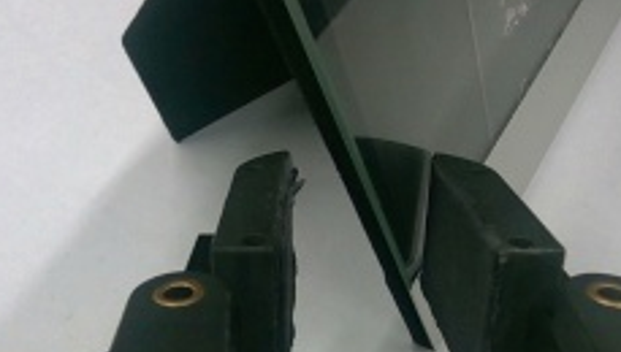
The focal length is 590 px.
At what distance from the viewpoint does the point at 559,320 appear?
0.230 ft

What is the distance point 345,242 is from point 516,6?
0.07m

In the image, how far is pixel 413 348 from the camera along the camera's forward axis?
0.430 feet

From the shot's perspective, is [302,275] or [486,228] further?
[302,275]

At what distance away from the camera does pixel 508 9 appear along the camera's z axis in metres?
0.10

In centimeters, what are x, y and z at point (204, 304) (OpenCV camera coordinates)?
(-1.3, 1.6, 7.2)

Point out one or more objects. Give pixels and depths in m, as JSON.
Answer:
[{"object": "black back stand", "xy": [196, 55], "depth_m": 0.161}]

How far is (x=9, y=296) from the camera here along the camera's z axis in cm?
15.4

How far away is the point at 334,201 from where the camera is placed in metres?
0.16

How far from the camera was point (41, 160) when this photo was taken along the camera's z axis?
0.590 ft

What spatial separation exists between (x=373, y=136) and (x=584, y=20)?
3.74 inches

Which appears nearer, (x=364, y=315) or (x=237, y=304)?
(x=237, y=304)

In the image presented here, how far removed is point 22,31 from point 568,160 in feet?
0.62

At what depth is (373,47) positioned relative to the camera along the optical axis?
0.08 metres

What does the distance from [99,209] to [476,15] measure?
0.12 meters

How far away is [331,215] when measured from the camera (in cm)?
15.4

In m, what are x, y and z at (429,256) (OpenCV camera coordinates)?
(0.020, 0.013, 0.097)

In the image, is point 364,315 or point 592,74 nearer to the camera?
point 364,315
